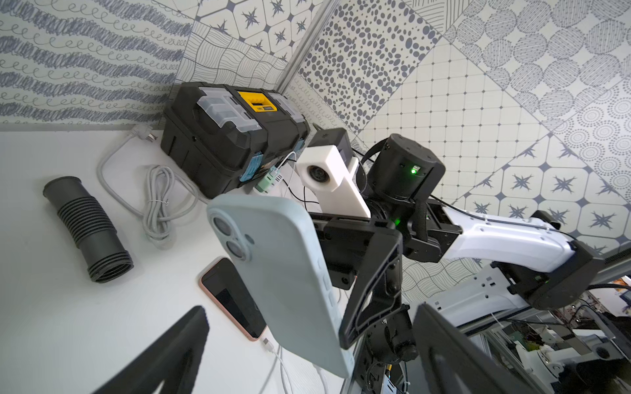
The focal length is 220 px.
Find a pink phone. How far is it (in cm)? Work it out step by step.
Location: (222, 285)
Edges: (210, 268), (265, 328)
Apparent size = sqrt((265 - 210)^2 + (328 - 268)^2) = 81 px
Physical size: about 14.8 cm
Depth = focal length * physical size / apparent size = 220 * 14.8 / 81 = 40.2 cm
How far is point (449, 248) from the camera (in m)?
0.284
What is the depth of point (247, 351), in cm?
38.3
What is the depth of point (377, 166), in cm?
26.0
